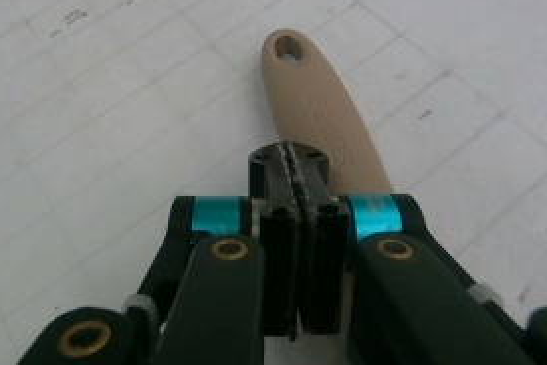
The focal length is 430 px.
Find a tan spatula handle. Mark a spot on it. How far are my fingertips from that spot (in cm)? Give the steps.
Where the fingertips would meet: at (273, 189), depth ≈ 11.2 cm
Tan spatula handle: at (312, 106), depth ≈ 10.3 cm
Ahead = object depth - fingertip depth = 10.3 - 11.2 = -0.9 cm
Right of the fingertips ≈ 0.8 cm
Down from the fingertips ≈ -2.0 cm
Total distance = √(ahead² + right² + down²) = √((-0.9)² + 0.8² + (-2.0)²) = 2.3 cm
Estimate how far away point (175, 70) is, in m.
0.143
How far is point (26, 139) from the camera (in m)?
0.138
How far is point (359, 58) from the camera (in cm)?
13.6
